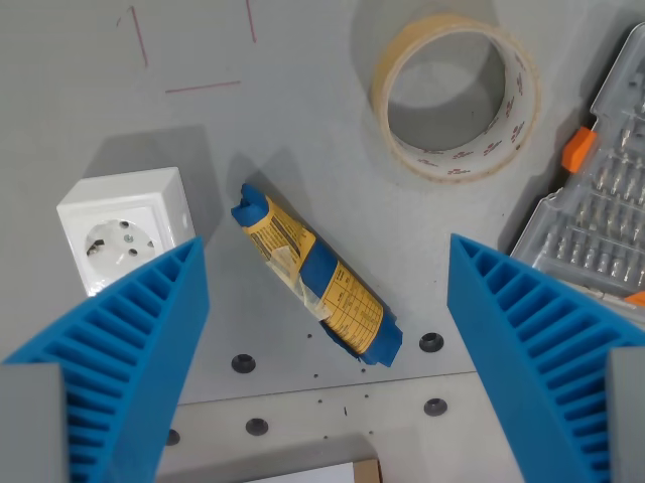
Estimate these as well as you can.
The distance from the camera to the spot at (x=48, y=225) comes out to 40.0 cm.
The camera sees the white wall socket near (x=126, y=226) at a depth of 36.8 cm.
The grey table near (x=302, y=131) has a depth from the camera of 37.7 cm.
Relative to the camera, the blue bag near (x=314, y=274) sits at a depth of 39.4 cm.
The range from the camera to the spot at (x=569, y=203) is 38.3 cm.
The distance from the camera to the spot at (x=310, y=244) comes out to 39.8 cm.
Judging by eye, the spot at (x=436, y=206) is 40.2 cm from the camera.
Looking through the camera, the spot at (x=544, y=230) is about 38.9 cm away.
